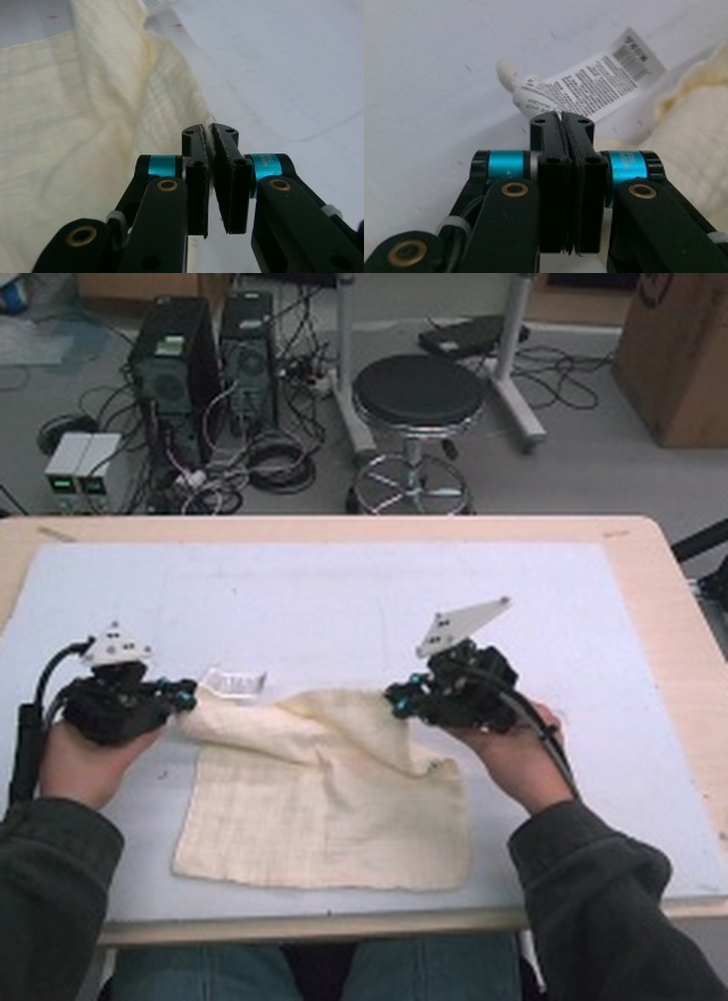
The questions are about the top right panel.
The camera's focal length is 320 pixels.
Q1. How far from the white printed care label at pixel (584, 83) is the surface at (521, 143) in centimetres?
A1. Approximately 6.0 centimetres.

Q2. Could you estimate how far the surface at (506, 183) is from the camera in centimetres?
A2. Approximately 7.5 centimetres.

Q3. From the camera, how far is the white printed care label at pixel (584, 83) in centimetres?
A3. Approximately 20.1 centimetres.

Q4. Say how far the surface at (377, 162) is from the surface at (506, 183). Measure in centimetres.
A4. Approximately 11.1 centimetres.

Q5. Give the depth of the surface at (582, 232) relative to the camera. Measure in centimetres.
A5. Approximately 8.3 centimetres.

Q6. Need depth of the surface at (705, 22) from the camera. Measure in centimetres.
A6. Approximately 25.0 centimetres.

Q7. For the log: distance between the surface at (582, 232) and the surface at (705, 22) in centimetres?
A7. Approximately 23.2 centimetres.

